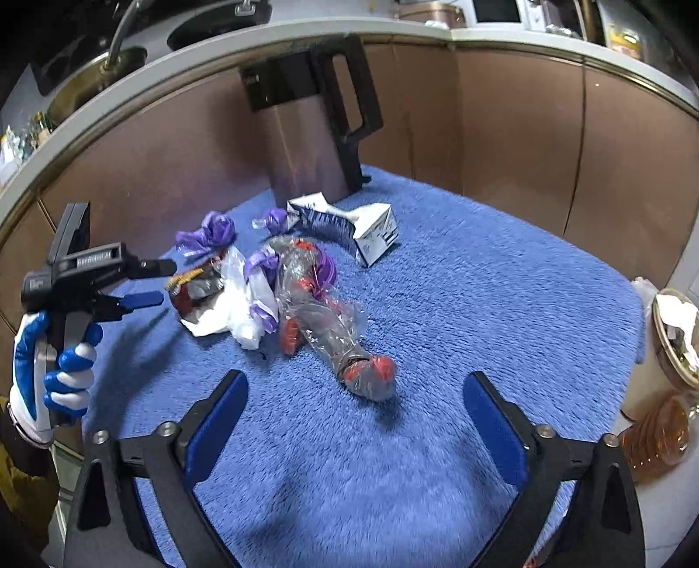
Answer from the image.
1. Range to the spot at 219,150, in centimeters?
I'd estimate 39.3 cm.
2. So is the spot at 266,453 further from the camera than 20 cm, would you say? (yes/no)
No.
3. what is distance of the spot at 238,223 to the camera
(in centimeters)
Roughly 39.9 cm.
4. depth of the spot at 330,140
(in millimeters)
316 mm, roughly.
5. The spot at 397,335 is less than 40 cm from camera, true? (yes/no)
Yes.
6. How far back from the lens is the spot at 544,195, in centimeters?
Depth: 69.2 cm.
